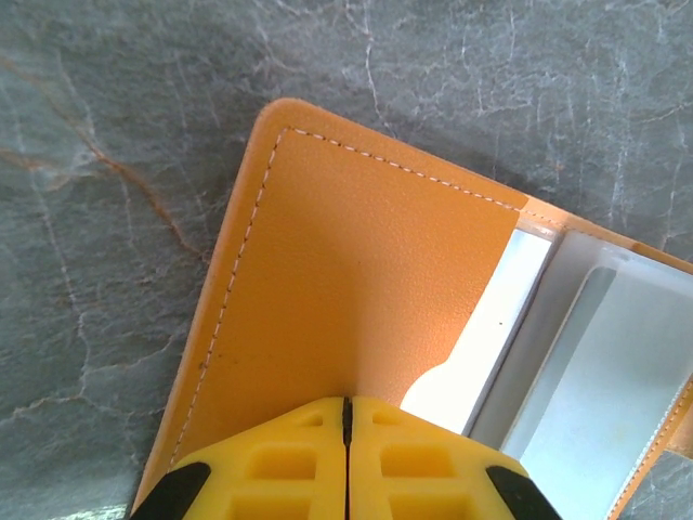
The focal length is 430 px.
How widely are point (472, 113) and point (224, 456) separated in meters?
0.077

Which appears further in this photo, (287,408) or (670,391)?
(670,391)

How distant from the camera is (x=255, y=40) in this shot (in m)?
0.067

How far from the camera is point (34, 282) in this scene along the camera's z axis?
0.223ft

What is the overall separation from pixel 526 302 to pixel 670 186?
5.4cm

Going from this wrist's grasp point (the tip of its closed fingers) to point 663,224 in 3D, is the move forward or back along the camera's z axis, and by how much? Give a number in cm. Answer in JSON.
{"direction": "forward", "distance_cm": 2.3}

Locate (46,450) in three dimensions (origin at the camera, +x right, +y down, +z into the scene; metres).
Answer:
(-0.054, 0.035, 0.078)

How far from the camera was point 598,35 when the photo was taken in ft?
0.292

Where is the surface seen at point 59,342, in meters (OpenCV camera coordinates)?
(-0.048, 0.014, 0.072)

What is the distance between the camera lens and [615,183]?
105mm

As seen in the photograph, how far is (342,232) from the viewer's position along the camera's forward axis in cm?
7.6

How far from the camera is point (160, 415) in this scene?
8.3cm

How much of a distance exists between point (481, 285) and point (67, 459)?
0.289ft

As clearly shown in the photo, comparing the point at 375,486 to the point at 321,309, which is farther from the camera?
the point at 321,309

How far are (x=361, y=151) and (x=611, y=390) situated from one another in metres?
0.093

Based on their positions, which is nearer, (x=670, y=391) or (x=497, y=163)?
(x=497, y=163)

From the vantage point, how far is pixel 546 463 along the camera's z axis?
11.2 centimetres

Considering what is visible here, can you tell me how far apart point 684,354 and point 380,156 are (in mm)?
108

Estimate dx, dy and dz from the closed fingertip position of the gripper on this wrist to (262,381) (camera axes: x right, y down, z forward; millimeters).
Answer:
(-16, -11, -11)

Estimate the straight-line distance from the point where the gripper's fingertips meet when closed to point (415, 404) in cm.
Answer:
1.7

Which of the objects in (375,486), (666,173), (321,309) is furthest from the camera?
(666,173)

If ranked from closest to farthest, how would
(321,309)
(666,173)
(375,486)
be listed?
(375,486) < (321,309) < (666,173)

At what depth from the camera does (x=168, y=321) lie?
0.255 feet

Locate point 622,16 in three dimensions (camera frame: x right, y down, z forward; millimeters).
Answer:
(59, -52, 89)

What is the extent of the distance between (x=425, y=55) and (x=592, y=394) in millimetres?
91

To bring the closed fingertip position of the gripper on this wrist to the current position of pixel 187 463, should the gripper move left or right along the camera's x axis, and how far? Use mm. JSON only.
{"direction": "left", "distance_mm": 25}

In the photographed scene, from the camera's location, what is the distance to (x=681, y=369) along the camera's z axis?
119mm
